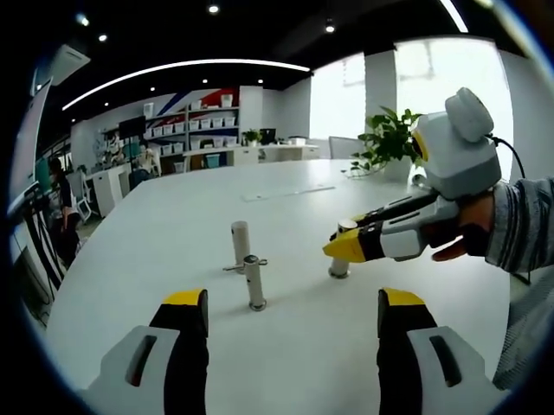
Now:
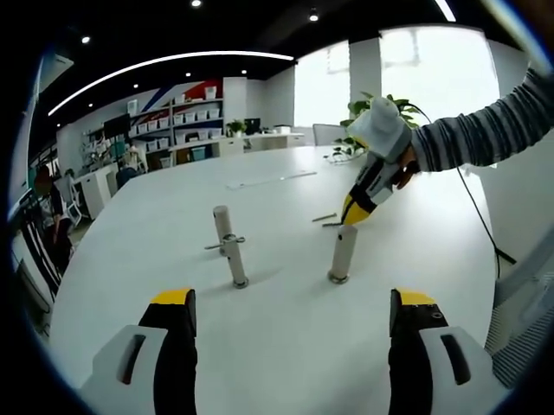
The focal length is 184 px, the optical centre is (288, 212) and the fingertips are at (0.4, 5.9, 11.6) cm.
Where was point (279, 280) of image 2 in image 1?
[298, 303]
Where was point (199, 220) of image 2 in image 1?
[214, 231]
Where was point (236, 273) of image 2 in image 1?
[255, 296]
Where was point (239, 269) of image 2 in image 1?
[258, 292]
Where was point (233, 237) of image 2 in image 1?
[254, 259]
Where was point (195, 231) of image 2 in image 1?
[209, 242]
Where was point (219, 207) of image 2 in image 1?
[238, 223]
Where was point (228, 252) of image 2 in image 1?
[247, 275]
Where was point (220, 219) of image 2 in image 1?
[238, 235]
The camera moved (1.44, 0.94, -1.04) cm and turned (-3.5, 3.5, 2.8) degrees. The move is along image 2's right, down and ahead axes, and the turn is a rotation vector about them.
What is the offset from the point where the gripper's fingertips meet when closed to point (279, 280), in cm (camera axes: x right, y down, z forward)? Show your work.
In image 1: (298, 303)
Lens distortion: too large to triangulate
Depth by eye ≈ 19.6 cm
Right of the camera ≈ -1.0 cm
Down from the camera ≈ 7.7 cm
From the fingertips = (right, down, depth) − fingertips = (-1.0, 7.7, 19.6) − (0.4, 5.9, 11.6) = (-1.4, 1.8, 8.0) cm
Is that point where the fingertips would close? no
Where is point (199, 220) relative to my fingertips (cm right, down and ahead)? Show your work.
In image 1: (214, 231)
Lens distortion: small
With the camera's turn undone = (214, 231) rotated by (3.5, -3.5, -2.8) degrees = (202, 224)
Parallax in y = 224 − 220 = 4 px, too small to triangulate
Depth by eye ≈ 31.7 cm
Right of the camera ≈ -16.7 cm
Down from the camera ≈ 1.6 cm
From the fingertips = (right, down, depth) − fingertips = (-16.7, 1.6, 31.7) − (0.4, 5.9, 11.6) = (-17.1, -4.3, 20.1) cm
Is that point where the fingertips would close? no
